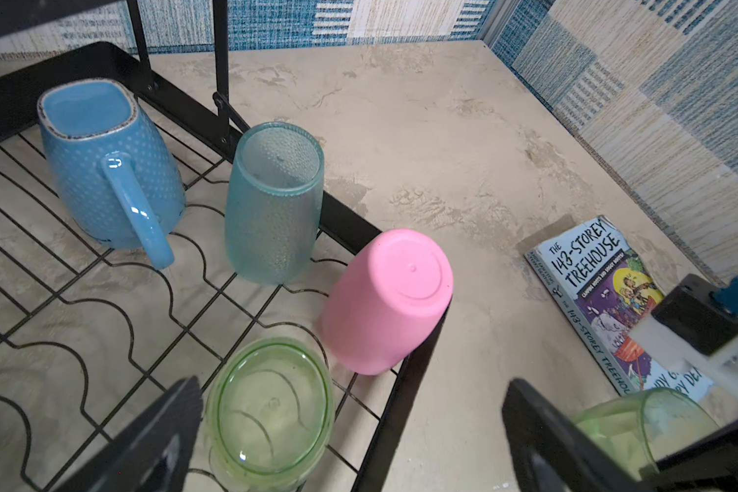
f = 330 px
If the image is cropped to the columns between its left edge and the grey-teal cup at 273,205's center, is the opaque pink cup at 388,302's center inside the crop?

no

Is the horizontal gap from the blue mug to the left edge bigger than half the image width?

no

Along the camera's left-right direction, which way would the grey-teal cup at 273,205 have to move to get farther from the blue mug: right or left?

right

Taking the top-left corner as the origin, which would have the maximum y pixel coordinate, the opaque pink cup at 388,302 or the blue mug?

the opaque pink cup

